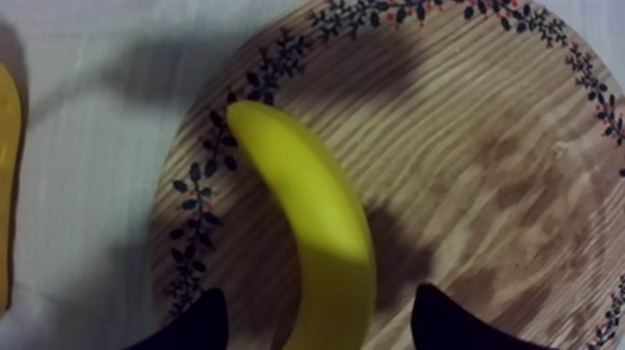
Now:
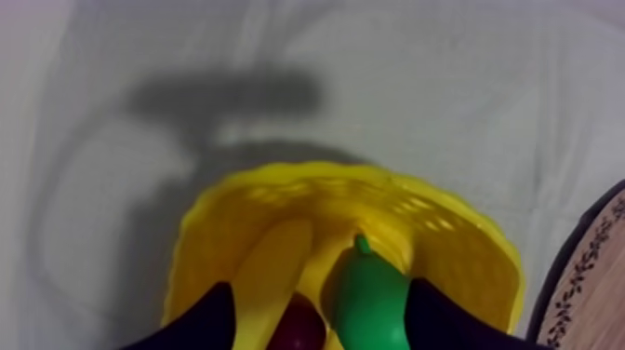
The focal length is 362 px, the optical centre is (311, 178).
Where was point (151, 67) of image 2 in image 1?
out of view
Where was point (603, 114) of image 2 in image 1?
out of view
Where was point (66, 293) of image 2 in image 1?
out of view
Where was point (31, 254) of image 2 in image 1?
out of view
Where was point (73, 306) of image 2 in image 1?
out of view
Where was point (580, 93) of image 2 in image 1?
out of view
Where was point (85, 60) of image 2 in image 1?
out of view
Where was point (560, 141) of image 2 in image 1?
out of view
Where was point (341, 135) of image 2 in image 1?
out of view
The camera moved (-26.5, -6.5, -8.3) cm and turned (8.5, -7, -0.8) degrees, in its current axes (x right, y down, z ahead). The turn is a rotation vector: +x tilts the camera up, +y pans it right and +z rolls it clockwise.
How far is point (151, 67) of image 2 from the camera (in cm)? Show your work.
Same point in image 1: out of view, so can't triangulate
Estimated depth ≈ 31.2 cm
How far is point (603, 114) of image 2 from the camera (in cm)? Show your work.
Same point in image 1: out of view, so can't triangulate
Estimated depth ≈ 28.2 cm
